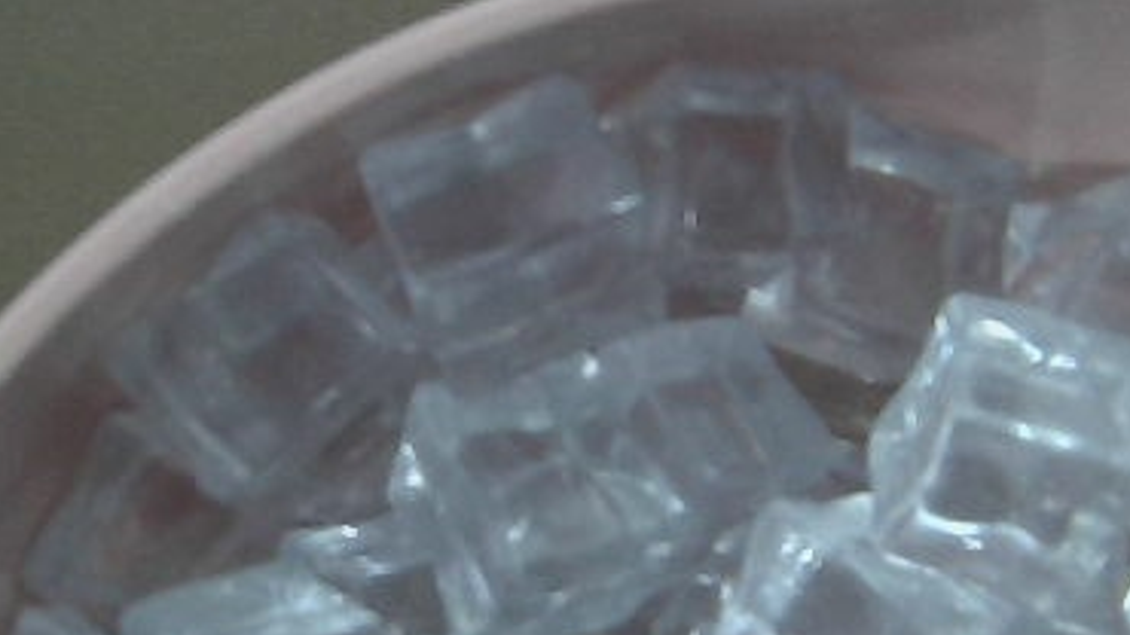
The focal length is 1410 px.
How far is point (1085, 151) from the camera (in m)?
0.157
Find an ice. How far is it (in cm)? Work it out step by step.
Location: (545, 251)
Edges: (476, 115), (566, 352)
Span in pixels = √((566 - 476)² + (352 - 115)²) = 254 px
Physical span ≈ 2.9 cm
Depth = focal length · physical span / span in pixels = 1410 · 2.9 / 254 = 16.1 cm
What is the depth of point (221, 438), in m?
0.154
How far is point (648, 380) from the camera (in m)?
0.157
